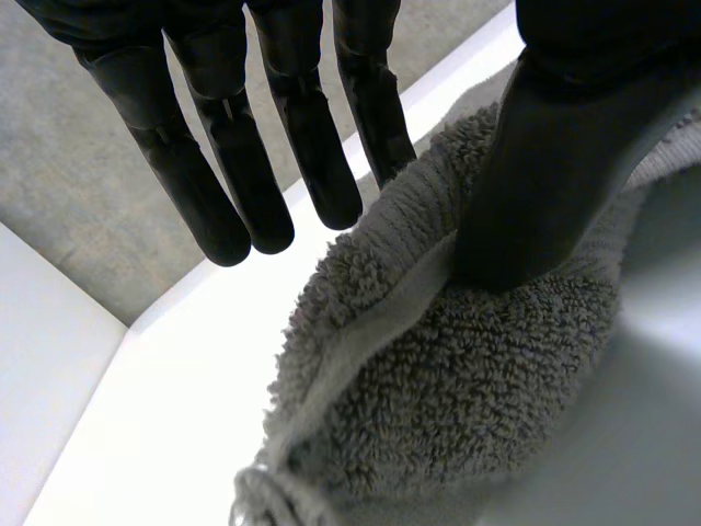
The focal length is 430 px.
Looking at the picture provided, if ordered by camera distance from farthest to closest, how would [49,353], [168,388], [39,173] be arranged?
[39,173]
[49,353]
[168,388]

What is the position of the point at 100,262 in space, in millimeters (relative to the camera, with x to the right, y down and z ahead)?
(-386, -6, 657)

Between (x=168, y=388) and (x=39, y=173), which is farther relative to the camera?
(x=39, y=173)

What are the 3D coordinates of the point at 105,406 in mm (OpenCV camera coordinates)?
(-257, 146, 445)

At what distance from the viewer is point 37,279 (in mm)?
583

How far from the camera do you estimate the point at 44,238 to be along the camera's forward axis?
627 mm

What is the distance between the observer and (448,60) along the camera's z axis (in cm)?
65.9

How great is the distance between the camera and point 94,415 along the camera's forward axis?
44.4 cm

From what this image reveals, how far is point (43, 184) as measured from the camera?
60.7 cm

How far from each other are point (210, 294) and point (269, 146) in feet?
0.891

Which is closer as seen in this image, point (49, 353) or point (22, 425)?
point (22, 425)

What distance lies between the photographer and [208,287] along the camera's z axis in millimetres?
539

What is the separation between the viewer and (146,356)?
489mm

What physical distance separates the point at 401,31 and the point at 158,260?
0.524 meters

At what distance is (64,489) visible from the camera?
364mm

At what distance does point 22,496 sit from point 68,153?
1.452 feet

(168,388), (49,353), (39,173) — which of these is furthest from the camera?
(39,173)

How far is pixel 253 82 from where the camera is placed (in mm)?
636

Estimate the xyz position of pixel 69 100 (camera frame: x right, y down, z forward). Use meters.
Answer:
(-0.387, -0.229, 0.585)

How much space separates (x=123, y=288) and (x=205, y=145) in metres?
0.261

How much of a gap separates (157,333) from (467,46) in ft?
1.994

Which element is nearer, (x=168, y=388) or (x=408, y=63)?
(x=168, y=388)

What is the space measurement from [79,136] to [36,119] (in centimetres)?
5.3
